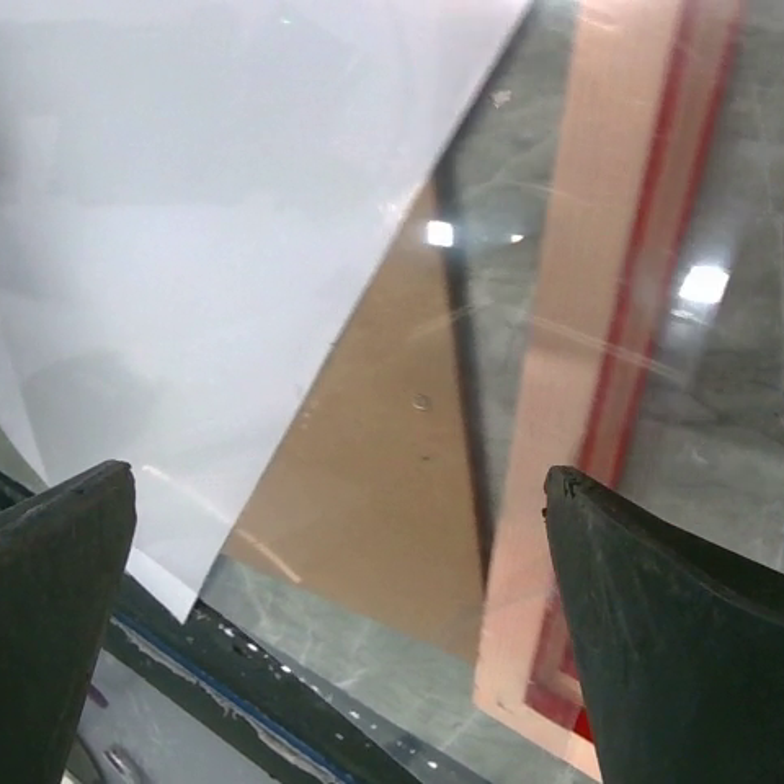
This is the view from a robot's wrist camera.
fingertips to the white sheet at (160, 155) along approach axis (centimetres) = 11.5
end effector lateral offset to the white sheet (centimetres; positive means right) = -5.8
